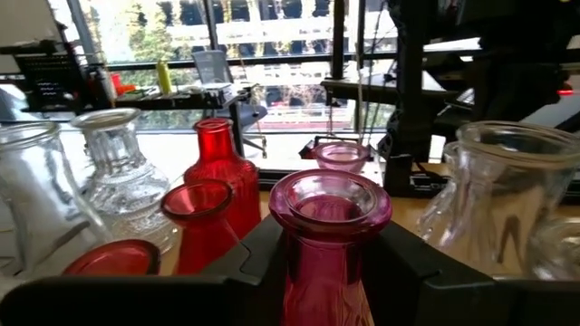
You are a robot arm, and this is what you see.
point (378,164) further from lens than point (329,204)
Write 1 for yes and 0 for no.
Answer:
1
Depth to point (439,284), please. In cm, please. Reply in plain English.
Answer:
Roughly 5.5 cm.
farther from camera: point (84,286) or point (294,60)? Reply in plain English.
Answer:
The more distant is point (294,60).
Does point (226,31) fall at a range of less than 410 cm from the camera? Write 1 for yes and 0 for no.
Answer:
1
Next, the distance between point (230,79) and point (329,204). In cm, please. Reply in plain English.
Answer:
My estimate is 294.6 cm.
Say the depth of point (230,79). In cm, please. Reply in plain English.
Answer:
Estimated at 284.6 cm.
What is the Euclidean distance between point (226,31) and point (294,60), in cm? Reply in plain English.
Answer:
They're about 73.1 cm apart.
